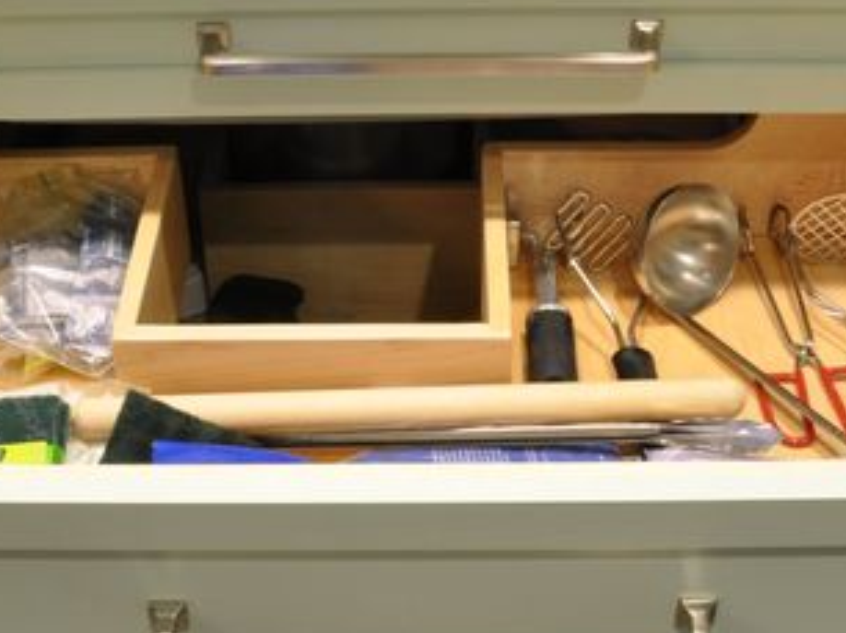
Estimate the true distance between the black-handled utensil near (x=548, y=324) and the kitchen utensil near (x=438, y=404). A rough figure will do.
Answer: 0.2 m.
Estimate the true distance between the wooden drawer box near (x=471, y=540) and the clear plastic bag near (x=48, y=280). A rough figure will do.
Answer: 0.5 m.
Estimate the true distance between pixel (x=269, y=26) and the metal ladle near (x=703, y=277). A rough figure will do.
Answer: 0.4 m.
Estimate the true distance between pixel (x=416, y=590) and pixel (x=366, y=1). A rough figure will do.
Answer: 0.4 m.
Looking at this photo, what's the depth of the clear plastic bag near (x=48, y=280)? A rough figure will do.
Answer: 1.4 m.
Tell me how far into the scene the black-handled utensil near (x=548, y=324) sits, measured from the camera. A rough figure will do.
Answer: 1.4 m.
